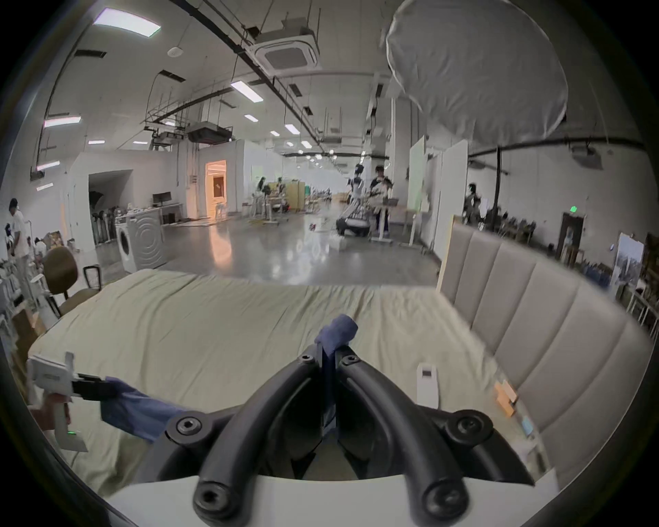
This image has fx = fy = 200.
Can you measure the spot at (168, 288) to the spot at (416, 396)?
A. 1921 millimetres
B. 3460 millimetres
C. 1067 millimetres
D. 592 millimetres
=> C.
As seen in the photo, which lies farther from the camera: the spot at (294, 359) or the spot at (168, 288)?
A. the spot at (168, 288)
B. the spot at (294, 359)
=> A.
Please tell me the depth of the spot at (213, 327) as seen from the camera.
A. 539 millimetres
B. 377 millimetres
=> A.
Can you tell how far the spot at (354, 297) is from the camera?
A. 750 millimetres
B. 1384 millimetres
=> A.
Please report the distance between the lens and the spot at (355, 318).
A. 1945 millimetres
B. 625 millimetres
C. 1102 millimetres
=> B.
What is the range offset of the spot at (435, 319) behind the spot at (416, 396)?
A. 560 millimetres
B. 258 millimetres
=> B.
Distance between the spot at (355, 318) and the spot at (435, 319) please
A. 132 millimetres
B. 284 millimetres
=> B.
